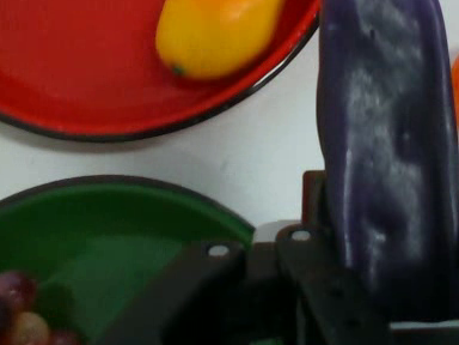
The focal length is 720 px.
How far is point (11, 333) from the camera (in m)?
0.316
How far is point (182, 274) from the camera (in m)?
0.136
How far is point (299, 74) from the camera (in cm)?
39.9
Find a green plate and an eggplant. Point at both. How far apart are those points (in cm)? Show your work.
Green plate: pixel (95, 238), depth ≈ 35.0 cm
Eggplant: pixel (386, 126), depth ≈ 15.7 cm
Difference in the image plane ≈ 12.0 cm
Depth difference = 35.0 - 15.7 = 19.3 cm
Straight-line distance = √(difference in the image plane² + depth difference²) = √(12.0² + 19.3²) = 22.7 cm
